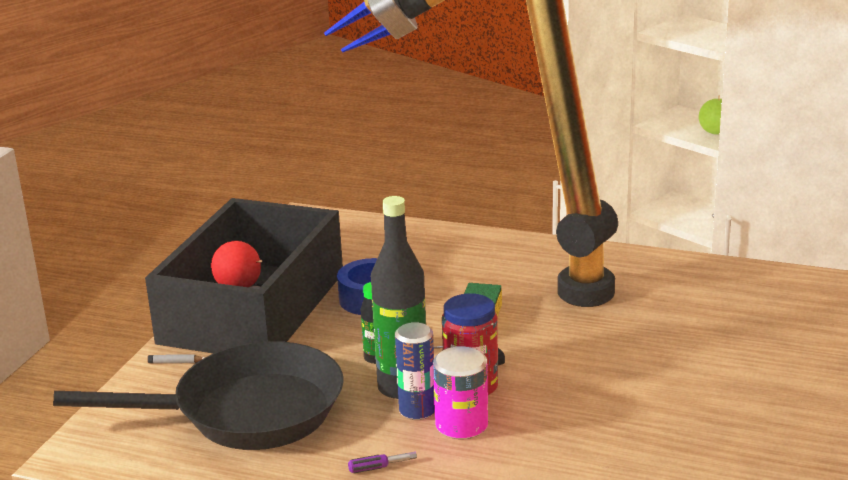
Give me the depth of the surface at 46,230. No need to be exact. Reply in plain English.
Somewhere near 14 feet.

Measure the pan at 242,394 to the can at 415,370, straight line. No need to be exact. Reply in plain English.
It comes to 1 foot.

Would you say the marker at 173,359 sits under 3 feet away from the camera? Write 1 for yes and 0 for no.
0

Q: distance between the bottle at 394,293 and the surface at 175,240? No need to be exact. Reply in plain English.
8 feet

